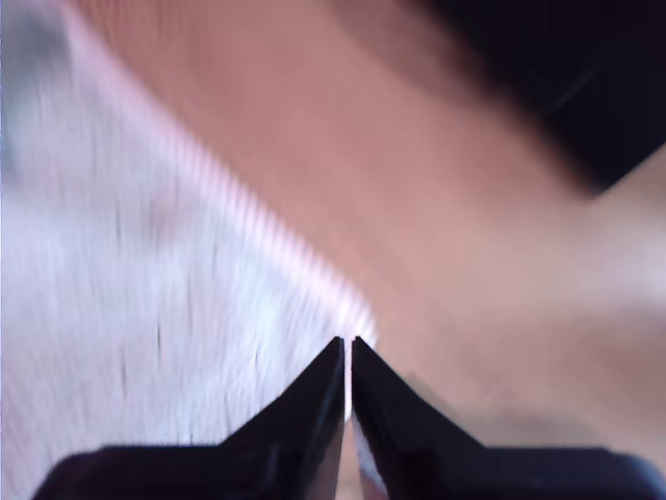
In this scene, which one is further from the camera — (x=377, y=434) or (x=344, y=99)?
(x=344, y=99)

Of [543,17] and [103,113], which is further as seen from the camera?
[543,17]

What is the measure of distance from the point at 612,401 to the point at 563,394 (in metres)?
0.021

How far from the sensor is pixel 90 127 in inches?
8.84

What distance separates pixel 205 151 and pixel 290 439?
0.176 meters

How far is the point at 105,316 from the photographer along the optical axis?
7.72 inches

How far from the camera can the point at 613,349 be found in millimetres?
209

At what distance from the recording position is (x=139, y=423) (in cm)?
18.3

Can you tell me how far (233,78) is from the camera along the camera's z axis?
0.241m

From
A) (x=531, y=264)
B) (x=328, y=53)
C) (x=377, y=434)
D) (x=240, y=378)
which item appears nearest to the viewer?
(x=377, y=434)

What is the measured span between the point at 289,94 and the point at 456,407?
0.553ft

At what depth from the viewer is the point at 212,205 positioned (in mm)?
217

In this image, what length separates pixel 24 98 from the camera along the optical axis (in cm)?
22.7

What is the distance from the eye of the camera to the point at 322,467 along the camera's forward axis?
0.295 ft

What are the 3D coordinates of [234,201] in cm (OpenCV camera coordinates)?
(-4.9, -2.4, 21.9)

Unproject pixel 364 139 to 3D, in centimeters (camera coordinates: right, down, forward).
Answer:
(1.2, -5.7, 23.6)

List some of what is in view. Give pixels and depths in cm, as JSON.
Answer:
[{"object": "ribbed hem", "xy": [281, 244], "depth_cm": 21.3}]

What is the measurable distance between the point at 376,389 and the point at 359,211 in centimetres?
13.3
